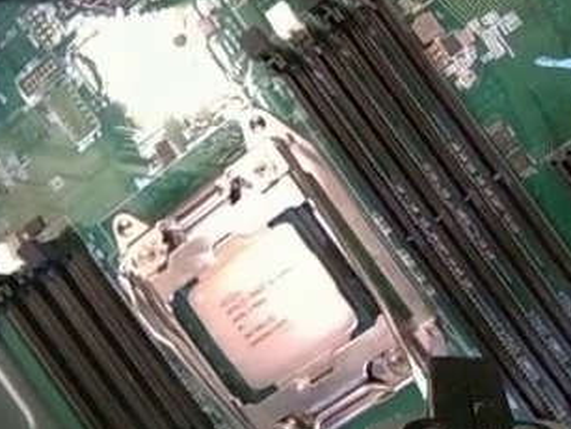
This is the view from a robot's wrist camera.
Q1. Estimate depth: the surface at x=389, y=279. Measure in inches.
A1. 8.4 in

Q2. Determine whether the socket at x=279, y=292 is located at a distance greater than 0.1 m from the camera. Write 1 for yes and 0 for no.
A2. 1

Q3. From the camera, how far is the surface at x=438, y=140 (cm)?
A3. 20.1 cm

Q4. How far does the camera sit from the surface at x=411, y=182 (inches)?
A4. 8.0 in

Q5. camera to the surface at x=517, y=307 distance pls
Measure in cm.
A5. 20.1 cm

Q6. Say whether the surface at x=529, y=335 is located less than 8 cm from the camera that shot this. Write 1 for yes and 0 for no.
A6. 0

